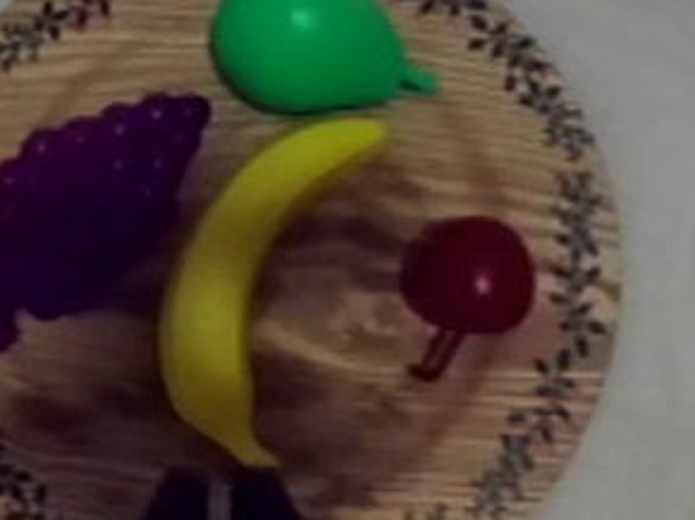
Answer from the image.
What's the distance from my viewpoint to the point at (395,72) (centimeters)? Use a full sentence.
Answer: The point at (395,72) sits 36.6 centimeters from the camera.
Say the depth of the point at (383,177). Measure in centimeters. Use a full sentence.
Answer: The distance from the camera to the point at (383,177) is 38.6 centimeters.
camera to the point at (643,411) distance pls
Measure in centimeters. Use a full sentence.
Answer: In camera coordinates, the point at (643,411) has a depth of 38.3 centimeters.
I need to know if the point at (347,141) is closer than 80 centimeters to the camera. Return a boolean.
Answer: True
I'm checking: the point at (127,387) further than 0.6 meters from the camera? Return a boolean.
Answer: False
